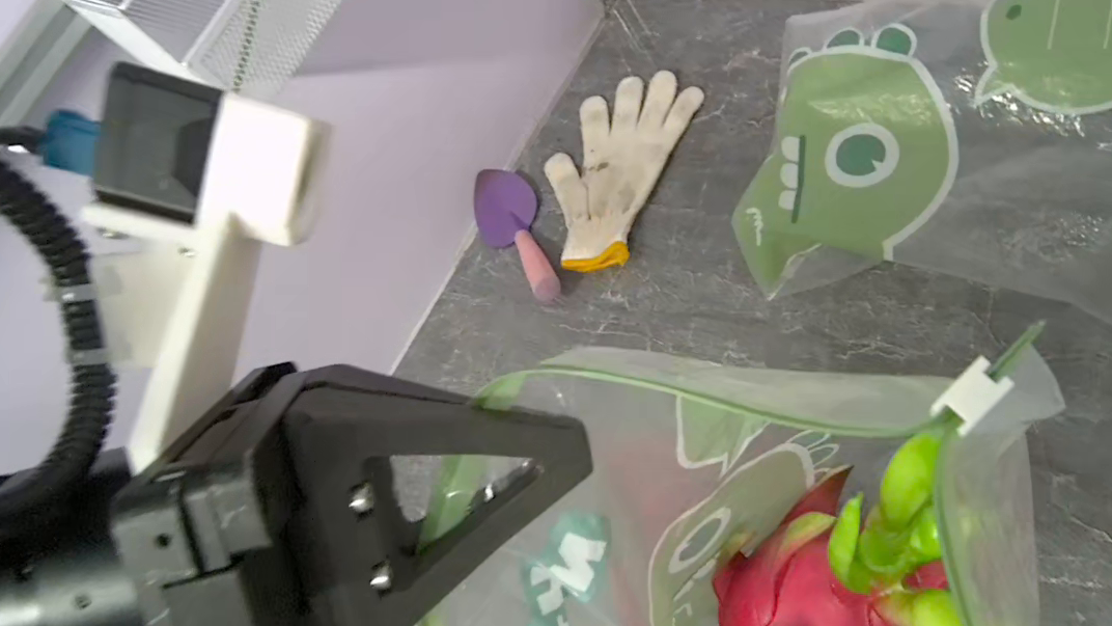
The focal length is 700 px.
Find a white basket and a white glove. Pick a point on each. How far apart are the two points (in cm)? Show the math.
White basket: pixel (245, 29), depth ≈ 45.4 cm
White glove: pixel (624, 151), depth ≈ 68.4 cm
Gap across the image ≈ 26.4 cm
Depth gap = 68.4 - 45.4 = 23.0 cm
Distance = sqrt(gap across the image^2 + depth gap^2) = sqrt(26.4^2 + 23.0^2) = 35.0 cm
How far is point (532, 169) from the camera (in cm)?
75.6
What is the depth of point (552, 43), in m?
0.81
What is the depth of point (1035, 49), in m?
0.39
